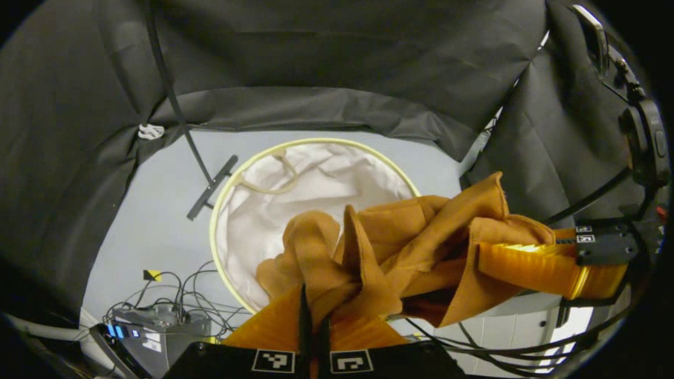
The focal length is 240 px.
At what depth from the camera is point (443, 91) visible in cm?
88.1

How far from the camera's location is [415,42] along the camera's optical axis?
65.9 cm

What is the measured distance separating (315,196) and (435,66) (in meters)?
0.755

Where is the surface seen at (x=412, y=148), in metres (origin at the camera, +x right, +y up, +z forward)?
(0.376, 0.224, 1.116)

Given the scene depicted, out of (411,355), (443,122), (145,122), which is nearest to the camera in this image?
(411,355)

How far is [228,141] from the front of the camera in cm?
88.3

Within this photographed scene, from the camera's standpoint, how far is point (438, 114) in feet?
3.352

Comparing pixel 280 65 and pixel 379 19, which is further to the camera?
pixel 280 65

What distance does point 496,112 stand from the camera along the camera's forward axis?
0.921 m

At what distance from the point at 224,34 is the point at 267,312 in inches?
32.90

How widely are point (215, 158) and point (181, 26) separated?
60.0 cm

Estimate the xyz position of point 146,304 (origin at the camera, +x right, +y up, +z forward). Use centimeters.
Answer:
(-66.1, -47.4, 53.8)

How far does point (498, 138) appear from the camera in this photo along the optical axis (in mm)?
898

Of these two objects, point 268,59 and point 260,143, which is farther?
point 260,143

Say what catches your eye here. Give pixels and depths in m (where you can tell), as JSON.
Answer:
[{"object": "round white laundry hamper", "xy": [318, 180], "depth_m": 0.506}, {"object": "grey floor", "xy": [155, 226], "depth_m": 0.686}, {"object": "brown garment", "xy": [391, 248]}]

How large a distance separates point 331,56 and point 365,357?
865mm

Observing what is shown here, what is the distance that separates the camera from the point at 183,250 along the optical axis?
677 millimetres

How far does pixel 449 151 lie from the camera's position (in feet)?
3.748
